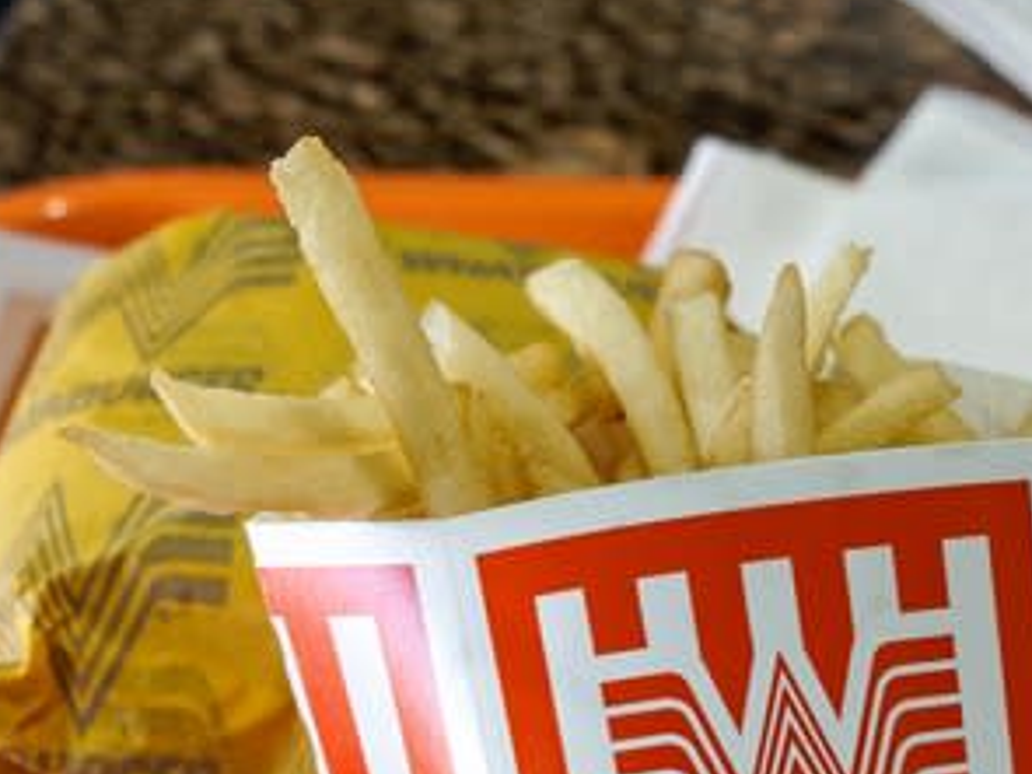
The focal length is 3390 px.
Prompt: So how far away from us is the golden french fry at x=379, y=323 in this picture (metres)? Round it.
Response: 0.42m.

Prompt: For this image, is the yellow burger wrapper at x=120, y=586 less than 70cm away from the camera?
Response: Yes.

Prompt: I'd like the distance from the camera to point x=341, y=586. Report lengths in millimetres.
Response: 423mm.

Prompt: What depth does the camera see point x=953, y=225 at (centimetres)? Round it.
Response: 64cm.

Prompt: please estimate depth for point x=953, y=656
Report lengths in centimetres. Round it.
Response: 43cm.

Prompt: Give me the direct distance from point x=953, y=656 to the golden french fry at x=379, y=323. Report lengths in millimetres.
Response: 84mm.

